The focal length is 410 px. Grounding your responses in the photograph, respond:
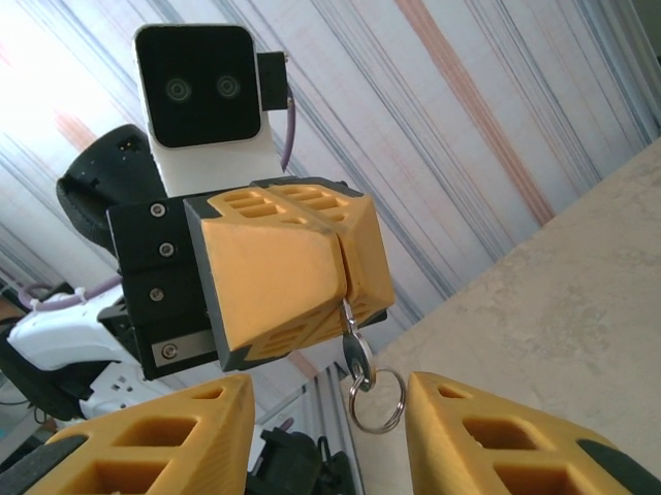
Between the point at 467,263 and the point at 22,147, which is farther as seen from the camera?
the point at 467,263

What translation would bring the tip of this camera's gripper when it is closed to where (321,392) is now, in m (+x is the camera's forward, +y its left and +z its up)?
(0.635, 0.012, -0.231)

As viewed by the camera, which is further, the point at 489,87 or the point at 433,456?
the point at 489,87

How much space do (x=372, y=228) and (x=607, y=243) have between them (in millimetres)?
574

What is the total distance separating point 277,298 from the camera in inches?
3.76

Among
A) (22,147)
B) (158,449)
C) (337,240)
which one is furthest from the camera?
(22,147)

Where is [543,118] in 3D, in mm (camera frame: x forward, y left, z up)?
(690, -369, 217)

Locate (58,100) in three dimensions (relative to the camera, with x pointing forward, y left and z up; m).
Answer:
(0.600, 0.401, 0.215)

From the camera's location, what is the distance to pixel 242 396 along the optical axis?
83 millimetres

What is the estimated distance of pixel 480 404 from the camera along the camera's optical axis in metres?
0.075

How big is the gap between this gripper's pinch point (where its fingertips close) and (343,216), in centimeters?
4.4

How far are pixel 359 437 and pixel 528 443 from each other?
1.860ft

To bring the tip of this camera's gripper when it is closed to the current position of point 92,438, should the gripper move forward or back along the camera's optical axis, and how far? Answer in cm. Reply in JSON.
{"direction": "back", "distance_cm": 3.0}

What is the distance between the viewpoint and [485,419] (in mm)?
72

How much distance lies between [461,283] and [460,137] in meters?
0.266

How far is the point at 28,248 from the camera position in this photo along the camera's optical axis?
65.7 cm

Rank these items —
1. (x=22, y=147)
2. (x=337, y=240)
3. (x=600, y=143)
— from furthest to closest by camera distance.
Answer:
1. (x=600, y=143)
2. (x=22, y=147)
3. (x=337, y=240)

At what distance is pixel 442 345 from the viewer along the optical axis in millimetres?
614

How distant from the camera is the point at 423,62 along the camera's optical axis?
64.3cm

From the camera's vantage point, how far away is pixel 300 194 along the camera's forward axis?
133mm

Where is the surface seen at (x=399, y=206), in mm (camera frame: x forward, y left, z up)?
(709, -124, 67)

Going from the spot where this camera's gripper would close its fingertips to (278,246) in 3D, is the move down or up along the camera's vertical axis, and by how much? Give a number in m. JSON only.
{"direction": "up", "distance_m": 0.033}

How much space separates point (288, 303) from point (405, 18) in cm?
65.3

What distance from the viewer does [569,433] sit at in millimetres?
65

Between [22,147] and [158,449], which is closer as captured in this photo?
[158,449]

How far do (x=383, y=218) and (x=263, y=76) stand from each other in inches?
22.21
